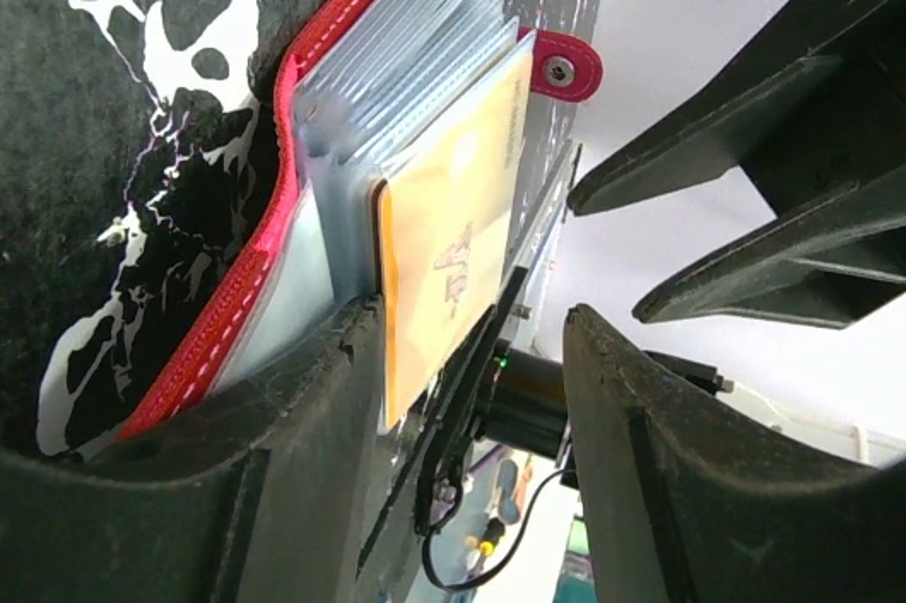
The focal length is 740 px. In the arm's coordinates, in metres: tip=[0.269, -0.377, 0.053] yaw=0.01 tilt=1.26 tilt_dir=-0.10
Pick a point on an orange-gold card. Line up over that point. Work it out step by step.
Orange-gold card: at (443, 202)
Going straight down, the gripper lands at: (406, 296)
Gap right in the picture: about 0.017 m
Gap up in the picture: about 0.012 m
Picture right, in the arm's axes = (cos(yaw), sin(yaw)) = (cos(0.01), sin(0.01)) = (1.000, 0.010)
Picture up, in the arm's axes = (-sin(yaw), cos(yaw)) = (-0.010, 1.000)
Move = gap right * picture right + gap up * picture up = 0.017 * (1.000, 0.010) + 0.012 * (-0.010, 1.000) = (0.017, 0.012) m
New position = tip + move = (0.269, -0.377) + (0.017, 0.012) = (0.286, -0.365) m
Length of the move = sqrt(0.017^2 + 0.012^2) = 0.021 m
Lined up before moving (within 0.02 m)? 0.021 >= 0.02, so no
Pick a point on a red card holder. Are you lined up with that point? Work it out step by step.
Red card holder: at (185, 378)
Going straight down, the gripper lands at: (406, 296)
Gap right in the picture: about -0.040 m
Gap up in the picture: about 0.038 m, ignoring height (the point only appears below the landing spot because of the viewpoint)
Picture right, in the arm's axes = (cos(yaw), sin(yaw)) = (cos(0.01), sin(0.01)) = (1.000, 0.010)
Picture up, in the arm's axes = (-sin(yaw), cos(yaw)) = (-0.010, 1.000)
Move = gap right * picture right + gap up * picture up = -0.040 * (1.000, 0.010) + 0.038 * (-0.010, 1.000) = (-0.040, 0.038) m
New position = tip + move = (0.269, -0.377) + (-0.040, 0.038) = (0.229, -0.339) m
Length of the move = sqrt((-0.040)^2 + 0.038^2) = 0.055 m
Lined up (within 0.02 m)? 0.055 >= 0.02, so no
